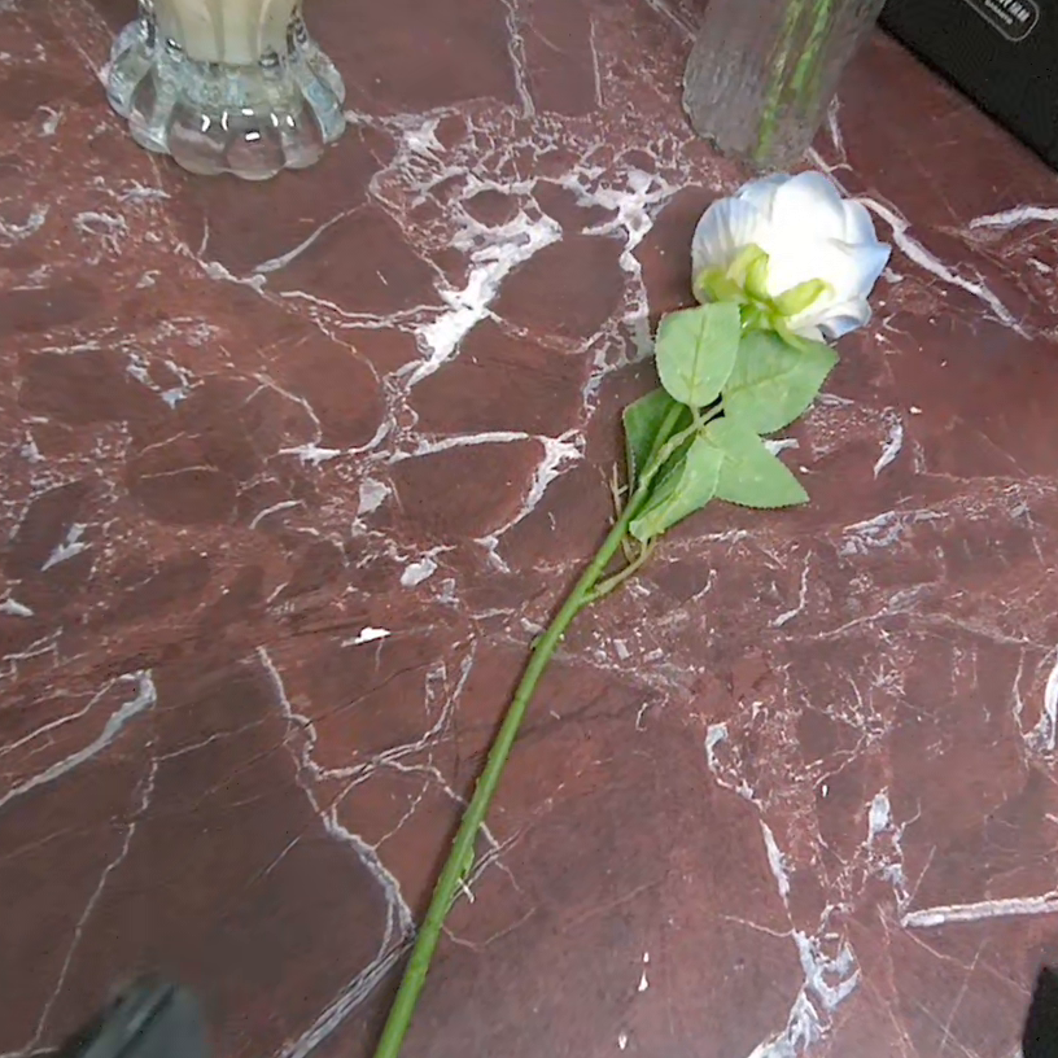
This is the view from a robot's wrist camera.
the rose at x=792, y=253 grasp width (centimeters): 7
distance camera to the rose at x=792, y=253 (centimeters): 35
